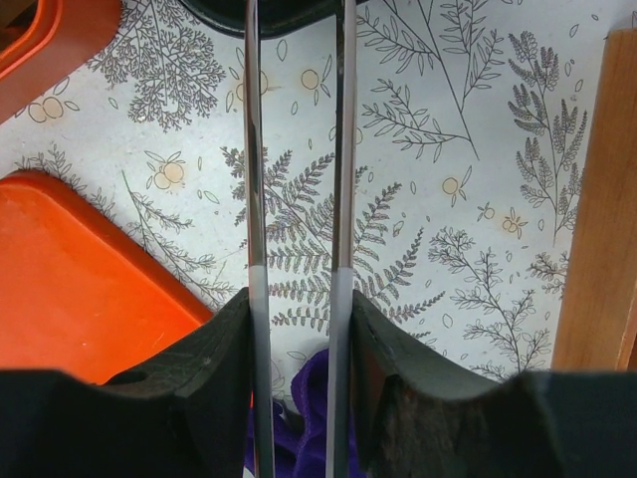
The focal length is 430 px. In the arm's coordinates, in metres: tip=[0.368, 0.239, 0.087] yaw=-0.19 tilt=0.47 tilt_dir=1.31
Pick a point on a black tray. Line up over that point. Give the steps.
Black tray: at (286, 20)
Going straight down, the gripper lands at: (297, 216)
Error right in the picture ≈ -0.004 m
Error up in the picture ≈ 0.089 m
Picture right, in the arm's axes = (cos(yaw), sin(yaw)) = (cos(-0.19), sin(-0.19)) = (0.982, -0.189)
Picture up, in the arm's axes = (-sin(yaw), cos(yaw)) = (0.189, 0.982)
Move = error right * picture right + error up * picture up = -0.004 * (0.982, -0.189) + 0.089 * (0.189, 0.982) = (0.013, 0.088) m
New position = tip + move = (0.368, 0.239) + (0.013, 0.088) = (0.381, 0.327) m
Distance to move = sqrt(0.013^2 + 0.088^2) = 0.089 m
Lined up already (within 0.02 m)? 0.089 >= 0.02, so no
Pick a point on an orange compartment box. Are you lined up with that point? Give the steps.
Orange compartment box: at (37, 293)
Going straight down, the gripper lands at: (297, 216)
Error right in the picture ≈ -0.141 m
Error up in the picture ≈ -0.038 m
Picture right, in the arm's axes = (cos(yaw), sin(yaw)) = (cos(-0.19), sin(-0.19)) = (0.982, -0.189)
Picture up, in the arm's axes = (-sin(yaw), cos(yaw)) = (0.189, 0.982)
Move = error right * picture right + error up * picture up = -0.141 * (0.982, -0.189) + (-0.038) * (0.189, 0.982) = (-0.146, -0.011) m
New position = tip + move = (0.368, 0.239) + (-0.146, -0.011) = (0.222, 0.228) m
Distance to move = sqrt((-0.146)^2 + (-0.011)^2) = 0.146 m
Lined up (within 0.02 m)? 0.146 >= 0.02, so no
